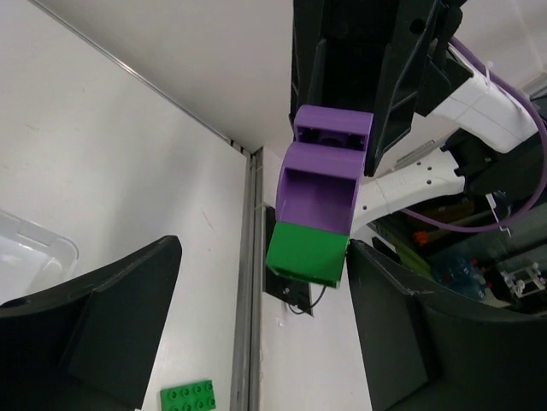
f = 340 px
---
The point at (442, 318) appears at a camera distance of 64 millimeters.
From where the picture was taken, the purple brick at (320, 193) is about 141 millimeters away.
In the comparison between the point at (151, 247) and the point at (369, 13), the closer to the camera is the point at (151, 247).
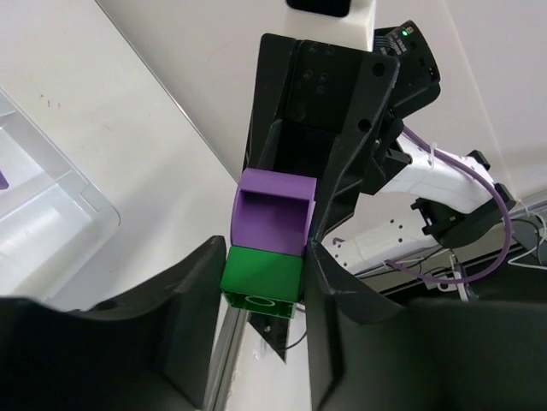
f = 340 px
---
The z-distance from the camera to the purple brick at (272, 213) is 145 millimeters.
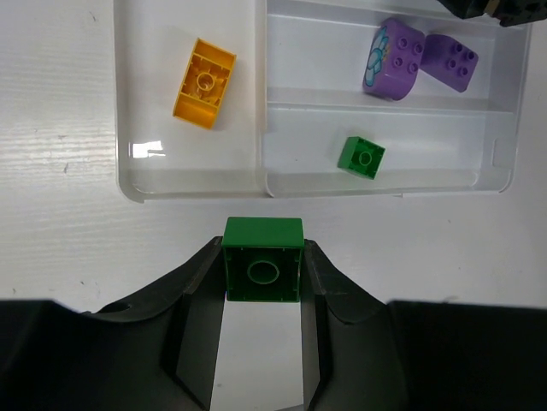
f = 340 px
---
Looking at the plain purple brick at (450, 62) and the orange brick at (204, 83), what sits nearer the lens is the orange brick.
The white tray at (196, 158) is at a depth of 296 millimeters.
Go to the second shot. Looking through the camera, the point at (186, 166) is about 654 millimeters away.
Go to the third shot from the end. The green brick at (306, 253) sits 138 millimeters from the camera.
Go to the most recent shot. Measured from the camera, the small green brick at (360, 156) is 319 millimeters away.
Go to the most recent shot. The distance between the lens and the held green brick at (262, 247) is 128 millimeters.
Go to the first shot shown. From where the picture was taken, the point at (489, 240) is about 3805 millimeters away.
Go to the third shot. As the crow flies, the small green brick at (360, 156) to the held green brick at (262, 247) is 220 millimeters.
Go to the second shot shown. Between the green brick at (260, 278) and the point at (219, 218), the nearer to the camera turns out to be the green brick at (260, 278).
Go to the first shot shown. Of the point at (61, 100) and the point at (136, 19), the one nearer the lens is the point at (61, 100).
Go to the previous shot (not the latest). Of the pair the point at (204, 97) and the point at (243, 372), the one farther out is the point at (204, 97).
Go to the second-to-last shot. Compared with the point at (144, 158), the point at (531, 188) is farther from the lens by 224 millimeters.
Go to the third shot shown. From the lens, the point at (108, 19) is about 260 millimeters away.
